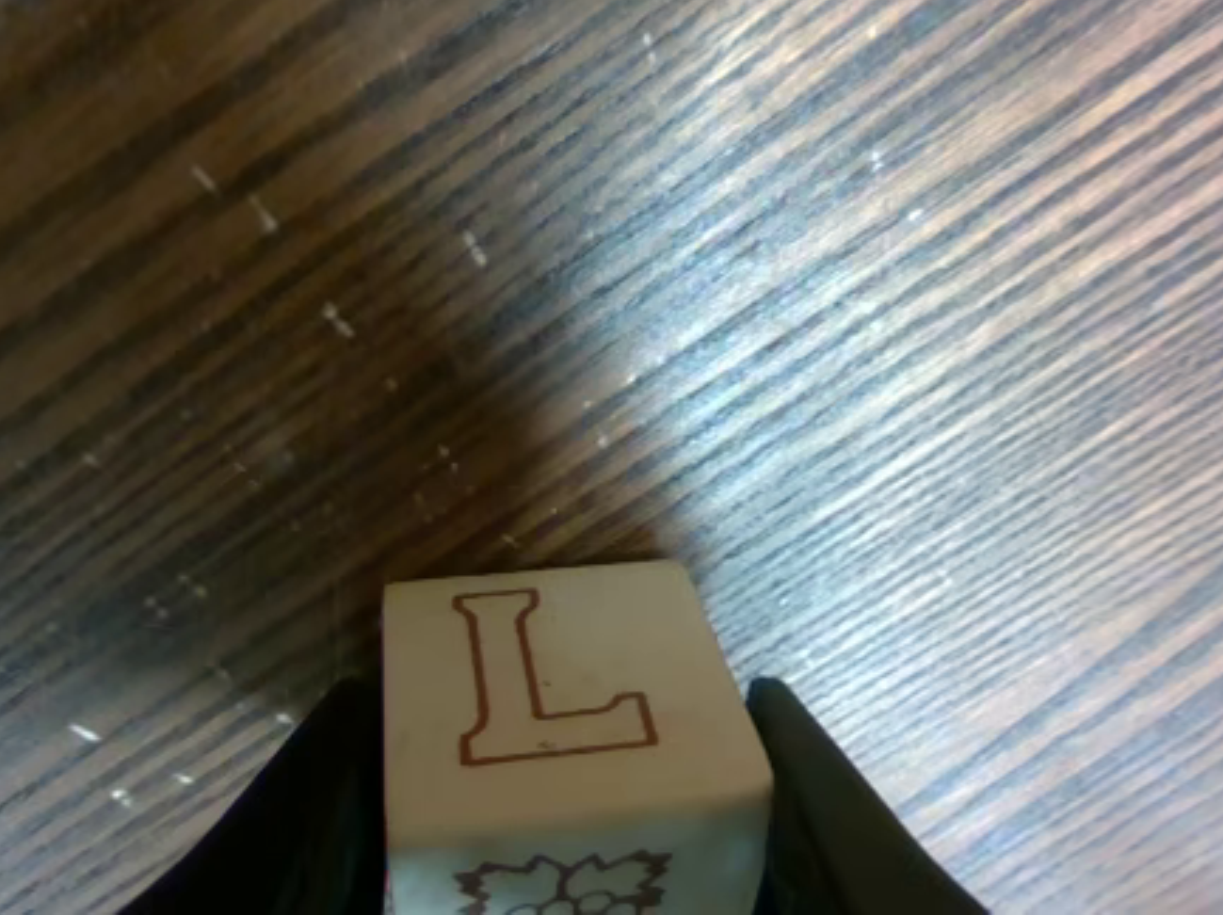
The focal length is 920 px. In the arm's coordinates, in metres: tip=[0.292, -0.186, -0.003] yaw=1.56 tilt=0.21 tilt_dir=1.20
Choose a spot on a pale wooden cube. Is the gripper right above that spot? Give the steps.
Pale wooden cube: at (577, 763)
Going straight down, the gripper lands at: (516, 674)
Error right in the image ≈ 0.001 m
Error up in the image ≈ 0.013 m (as if seen from straight overhead; perspective puts the point's pixel below the landing spot)
Image right, in the arm's axes = (cos(yaw), sin(yaw)) = (cos(1.56), sin(1.56)) = (0.011, 1.000)
Image up, in the arm's axes = (-sin(yaw), cos(yaw)) = (-1.000, 0.011)
Move = error right * image right + error up * image up = 0.001 * (0.011, 1.000) + 0.013 * (-1.000, 0.011) = (-0.013, 0.001) m
New position = tip + move = (0.292, -0.186) + (-0.013, 0.001) = (0.279, -0.185) m
Length of the move = sqrt((-0.013)^2 + 0.001^2) = 0.013 m
Lined up (within 0.02 m)? 0.013 < 0.02, so yes
